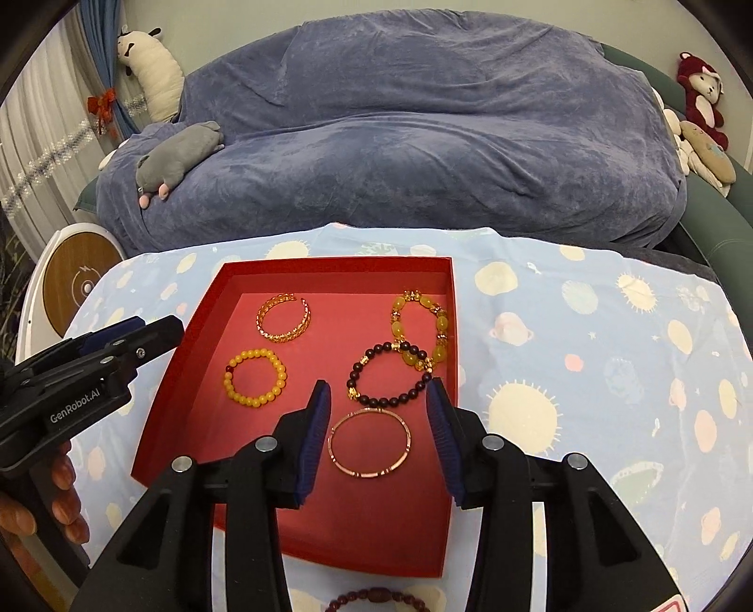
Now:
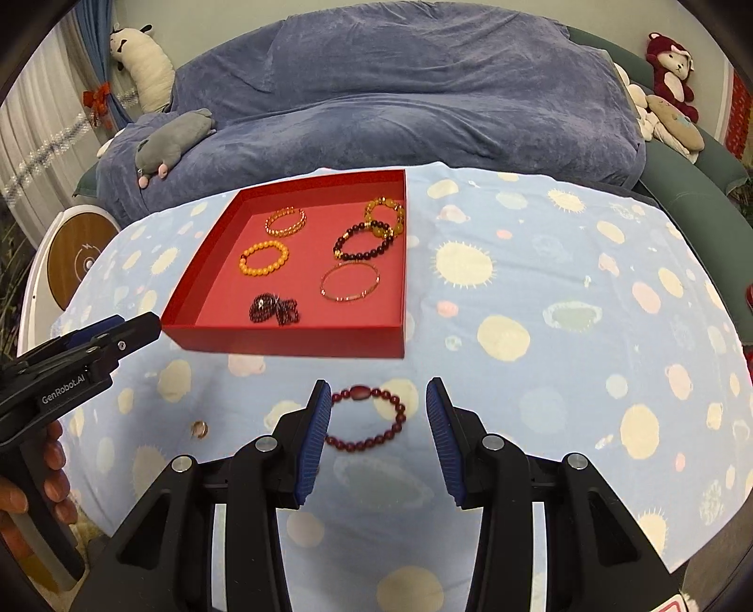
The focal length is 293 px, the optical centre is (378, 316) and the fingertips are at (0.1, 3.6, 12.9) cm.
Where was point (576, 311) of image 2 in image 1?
[638, 476]
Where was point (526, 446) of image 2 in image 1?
out of view
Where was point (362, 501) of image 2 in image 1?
out of view
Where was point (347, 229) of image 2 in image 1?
[366, 350]
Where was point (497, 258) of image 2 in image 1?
[564, 408]
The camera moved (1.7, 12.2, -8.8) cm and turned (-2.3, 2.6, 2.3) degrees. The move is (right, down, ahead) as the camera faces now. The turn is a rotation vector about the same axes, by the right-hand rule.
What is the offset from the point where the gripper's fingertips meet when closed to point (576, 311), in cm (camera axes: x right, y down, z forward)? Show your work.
Match in image 1: (638, 476)
Lens distortion: too large to triangulate
Depth ≈ 24.1 cm
Right of the camera ≈ 19.6 cm
Down from the camera ≈ -0.5 cm
From the fingertips = (right, down, depth) - fingertips = (19.6, -0.5, 24.1) - (0.1, 3.6, 12.9) = (19.5, -4.1, 11.2) cm
Is that point where the fingertips would close? no
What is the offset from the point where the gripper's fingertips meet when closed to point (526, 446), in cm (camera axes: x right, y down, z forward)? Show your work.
Match in image 1: out of view, so can't triangulate
Depth ≈ 18.0 cm
Right of the camera ≈ 11.0 cm
Down from the camera ≈ 9.6 cm
From the fingertips = (right, down, depth) - fingertips = (11.0, 9.6, 18.0) - (0.1, 3.6, 12.9) = (10.9, 6.0, 5.1) cm
Is that point where the fingertips would close? no
